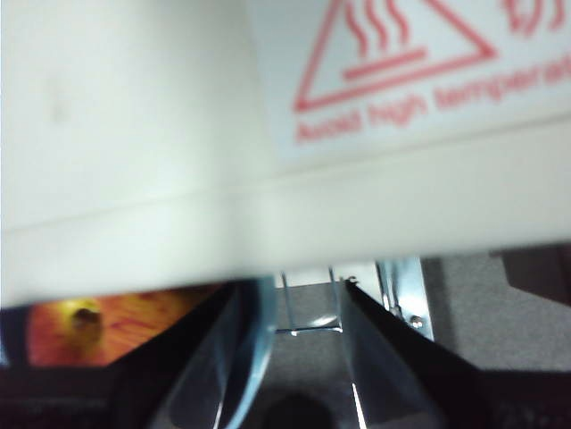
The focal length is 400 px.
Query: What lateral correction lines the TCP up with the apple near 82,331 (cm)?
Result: left: 7.1 centimetres
